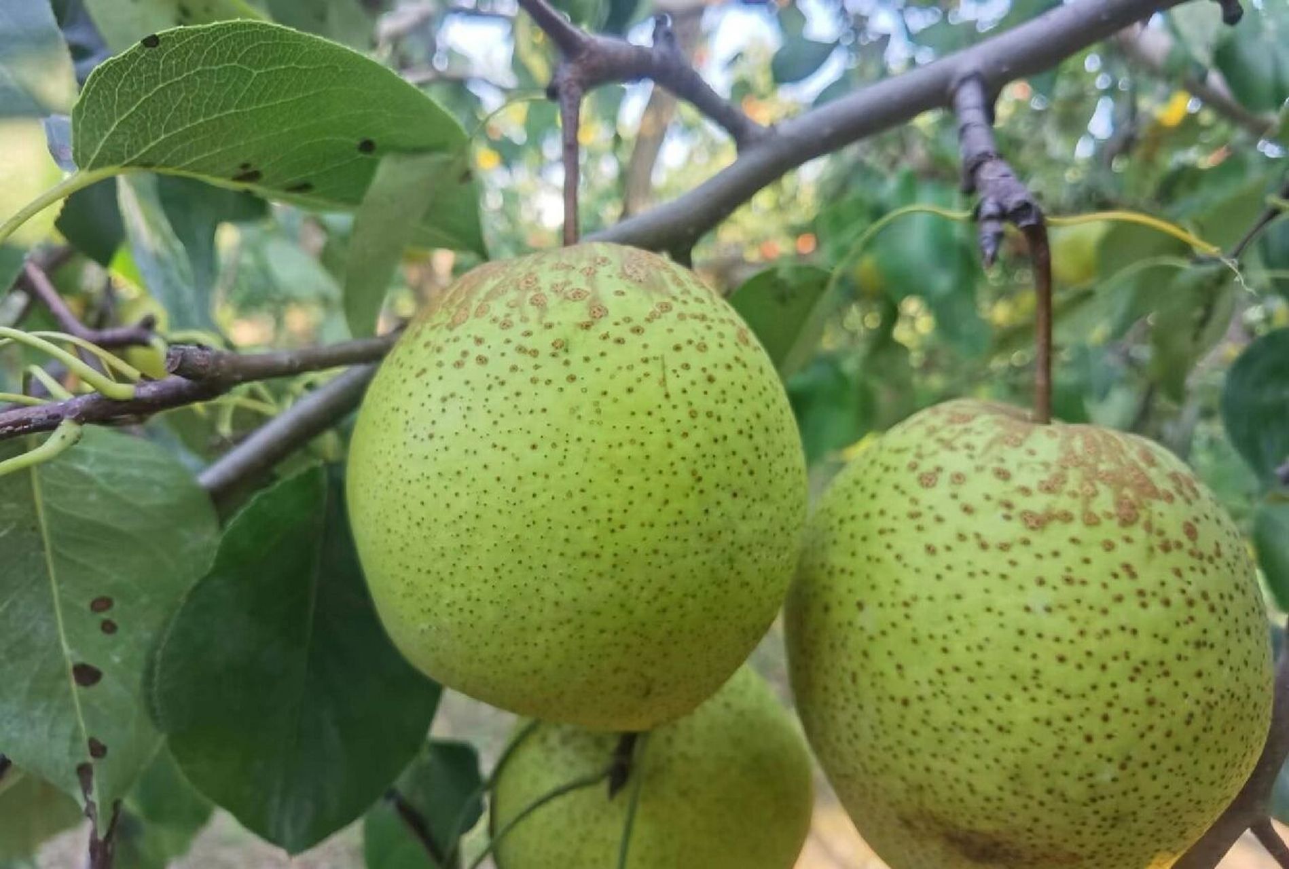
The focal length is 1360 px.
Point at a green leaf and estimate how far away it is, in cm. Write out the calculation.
Position in the image: (269, 121)
Edges: (88, 83), (470, 176)
Size in pixels = √((470 − 88)² + (176 − 83)²) = 393 px
True size ≈ 6.8 cm
Depth = focal length × true size ÷ size in pixels = 1360 × 6.8 ÷ 393 = 23.5 cm
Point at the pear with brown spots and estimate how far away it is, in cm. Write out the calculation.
Position in the image: (576, 487)
Edges: (557, 252), (600, 728)
Size in pixels = √((600 − 557)² + (728 − 252)²) = 478 px
True size ≈ 7.7 cm
Depth = focal length × true size ÷ size in pixels = 1360 × 7.7 ÷ 478 = 21.9 cm
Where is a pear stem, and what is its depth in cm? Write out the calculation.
Position in the image: (1043, 320)
Edges: (1040, 219), (1046, 421)
Size in pixels = √((1046 − 1040)² + (421 − 219)²) = 202 px
True size ≈ 3.6 cm
Depth = focal length × true size ÷ size in pixels = 1360 × 3.6 ÷ 202 = 24.2 cm
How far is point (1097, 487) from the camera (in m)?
0.225
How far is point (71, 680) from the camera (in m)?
0.247
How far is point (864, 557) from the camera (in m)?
0.237
